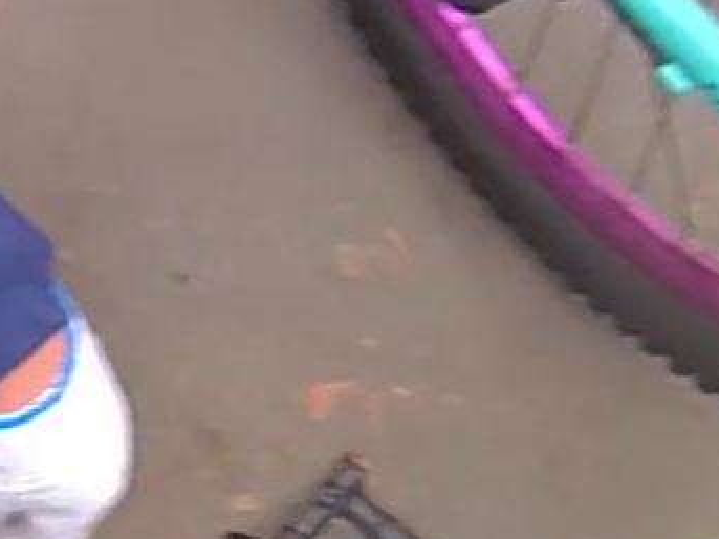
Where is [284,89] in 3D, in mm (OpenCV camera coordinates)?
(-44, -106, 813)

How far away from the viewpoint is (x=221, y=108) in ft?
2.667

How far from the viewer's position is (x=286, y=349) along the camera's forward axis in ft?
2.609

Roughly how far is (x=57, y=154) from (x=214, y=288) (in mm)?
122

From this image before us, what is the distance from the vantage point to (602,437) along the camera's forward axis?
30.29 inches

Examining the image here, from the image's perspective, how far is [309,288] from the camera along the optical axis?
0.802 m

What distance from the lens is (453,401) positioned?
780mm

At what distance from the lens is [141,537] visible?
76.9cm

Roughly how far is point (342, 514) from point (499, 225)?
0.192m

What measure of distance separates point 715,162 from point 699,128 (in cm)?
2.2

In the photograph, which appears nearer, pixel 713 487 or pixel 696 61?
pixel 696 61

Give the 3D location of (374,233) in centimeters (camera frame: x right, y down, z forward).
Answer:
(0.9, -2.1, 80.5)

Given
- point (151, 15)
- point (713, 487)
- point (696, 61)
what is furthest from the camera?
point (151, 15)

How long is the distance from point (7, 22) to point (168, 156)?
0.492ft

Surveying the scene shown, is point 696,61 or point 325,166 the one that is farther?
point 325,166

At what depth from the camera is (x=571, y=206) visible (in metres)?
0.740

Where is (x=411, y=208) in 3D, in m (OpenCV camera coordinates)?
(0.031, -0.036, 0.807)

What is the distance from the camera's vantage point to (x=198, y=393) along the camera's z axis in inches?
30.97

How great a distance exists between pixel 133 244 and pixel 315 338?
0.122 metres

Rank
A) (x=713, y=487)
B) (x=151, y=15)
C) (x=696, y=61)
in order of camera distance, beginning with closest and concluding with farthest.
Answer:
(x=696, y=61) < (x=713, y=487) < (x=151, y=15)

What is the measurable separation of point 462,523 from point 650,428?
0.121m

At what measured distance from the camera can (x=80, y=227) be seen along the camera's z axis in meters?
0.820
